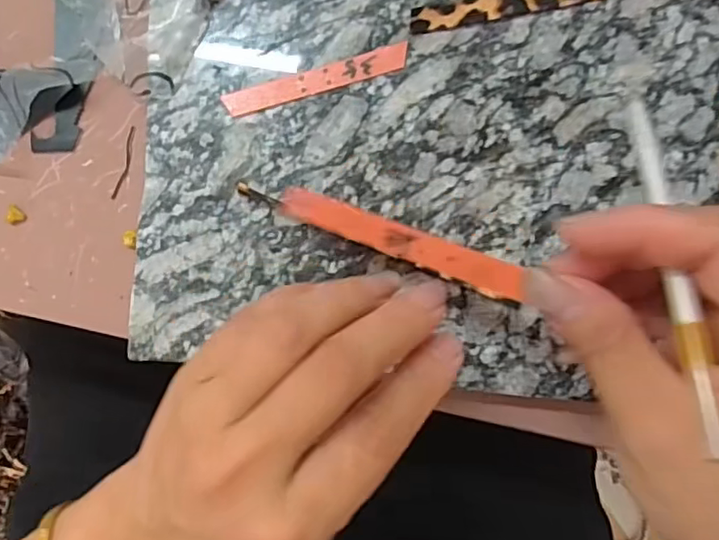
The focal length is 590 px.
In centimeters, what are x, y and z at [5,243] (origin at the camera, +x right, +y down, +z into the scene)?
(-18.1, -1.4, 27.7)

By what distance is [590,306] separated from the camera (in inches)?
7.86

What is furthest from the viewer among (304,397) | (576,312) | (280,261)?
(280,261)

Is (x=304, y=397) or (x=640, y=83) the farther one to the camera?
(x=640, y=83)

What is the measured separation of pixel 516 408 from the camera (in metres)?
0.27

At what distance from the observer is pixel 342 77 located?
27.1 cm

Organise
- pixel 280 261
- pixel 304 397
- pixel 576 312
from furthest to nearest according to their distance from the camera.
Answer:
pixel 280 261
pixel 576 312
pixel 304 397

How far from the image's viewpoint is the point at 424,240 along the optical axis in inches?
9.14

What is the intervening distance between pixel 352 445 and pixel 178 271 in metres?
0.13

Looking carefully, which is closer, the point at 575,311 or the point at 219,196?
the point at 575,311

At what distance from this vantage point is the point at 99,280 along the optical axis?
0.28 metres

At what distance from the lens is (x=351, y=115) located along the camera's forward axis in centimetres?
27.1

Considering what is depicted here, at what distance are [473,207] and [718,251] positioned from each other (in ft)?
0.35

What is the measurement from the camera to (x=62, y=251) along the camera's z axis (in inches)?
11.01

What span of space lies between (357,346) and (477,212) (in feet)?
0.40

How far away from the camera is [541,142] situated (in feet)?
0.89

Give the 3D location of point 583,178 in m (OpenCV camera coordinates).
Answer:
(0.095, -0.040, 0.272)

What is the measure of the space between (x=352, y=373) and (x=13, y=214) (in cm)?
21.2

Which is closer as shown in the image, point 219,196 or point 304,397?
point 304,397

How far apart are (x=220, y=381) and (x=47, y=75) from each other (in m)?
0.20

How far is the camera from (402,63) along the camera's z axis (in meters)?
0.27

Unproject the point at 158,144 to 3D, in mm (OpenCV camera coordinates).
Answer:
(-96, -60, 267)

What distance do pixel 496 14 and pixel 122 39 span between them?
17.1 centimetres
